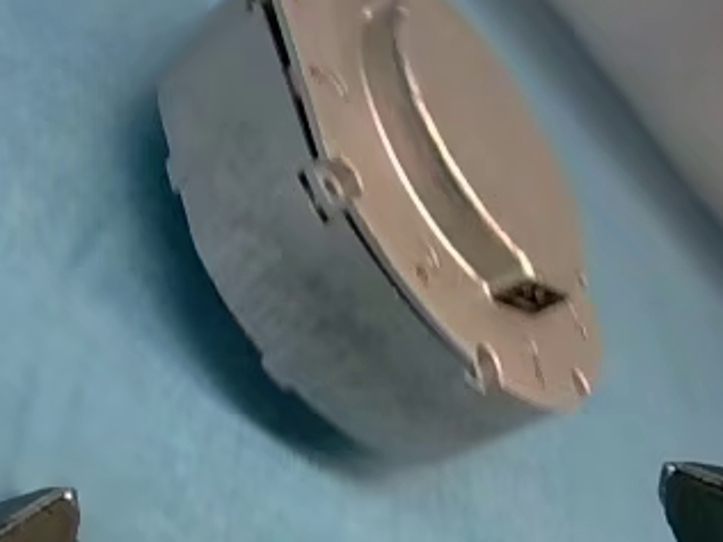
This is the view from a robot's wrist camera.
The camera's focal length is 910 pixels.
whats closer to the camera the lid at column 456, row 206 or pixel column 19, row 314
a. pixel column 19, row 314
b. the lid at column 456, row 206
a.
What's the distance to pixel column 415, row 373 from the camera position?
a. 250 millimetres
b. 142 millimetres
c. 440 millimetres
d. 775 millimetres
b.
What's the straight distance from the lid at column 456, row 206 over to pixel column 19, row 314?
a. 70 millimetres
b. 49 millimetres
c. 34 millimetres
a.
